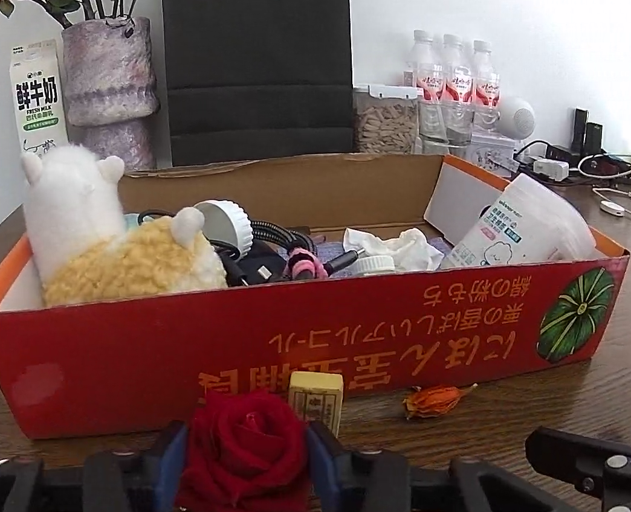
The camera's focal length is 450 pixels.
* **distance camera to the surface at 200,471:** 12.6 centimetres.
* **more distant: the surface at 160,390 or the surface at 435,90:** The surface at 435,90.
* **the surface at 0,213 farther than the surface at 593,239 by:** 41.4 centimetres.
